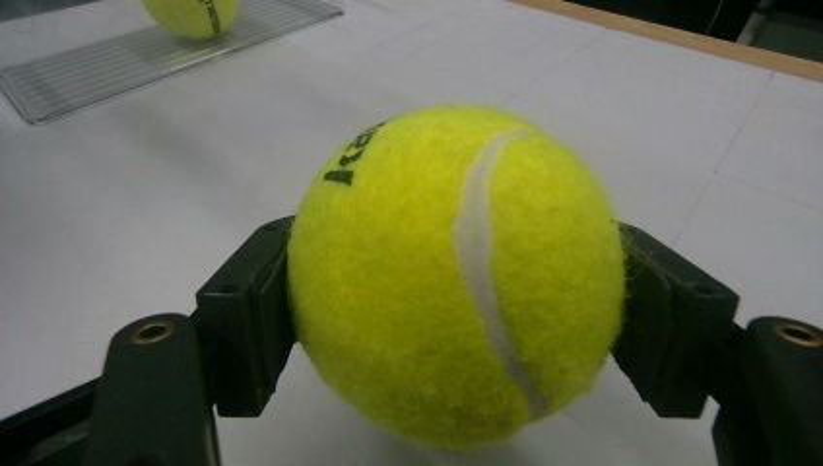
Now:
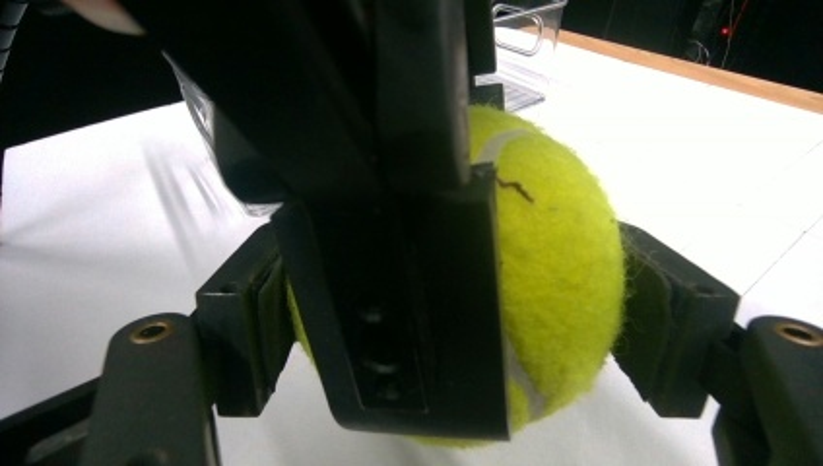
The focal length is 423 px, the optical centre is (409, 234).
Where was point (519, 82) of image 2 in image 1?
out of view
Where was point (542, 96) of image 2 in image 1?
[339, 10]
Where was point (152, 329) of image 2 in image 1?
on the gripper
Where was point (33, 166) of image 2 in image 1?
out of view
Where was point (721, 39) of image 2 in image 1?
out of view
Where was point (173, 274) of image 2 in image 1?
out of view
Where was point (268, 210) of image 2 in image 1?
[50, 120]
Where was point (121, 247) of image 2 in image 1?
out of view
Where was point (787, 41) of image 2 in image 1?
out of view
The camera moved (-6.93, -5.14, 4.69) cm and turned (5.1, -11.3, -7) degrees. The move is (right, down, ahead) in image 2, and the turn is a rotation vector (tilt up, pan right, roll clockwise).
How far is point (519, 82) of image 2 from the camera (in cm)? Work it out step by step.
Match in image 1: out of view, so can't triangulate
Depth by eye ≈ 32.4 cm
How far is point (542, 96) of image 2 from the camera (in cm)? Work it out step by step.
Match in image 1: (339, 10)
Lens distortion: small
With the camera's turn undone = (339, 10) rotated by (-5.1, 11.3, 7) degrees = (448, 56)
Disparity in x = 448 - 542 = -94 px
Pixels from centre = 448 - 409 = 39 px
Depth = (focal length * move right - pixels from centre * move ahead) / disparity = (423 * (-6.93) - 39 * 4.69) / (-94) = (-2931.39 - 182.91) / (-94) = -3114.3 / (-94) = 33.1 cm
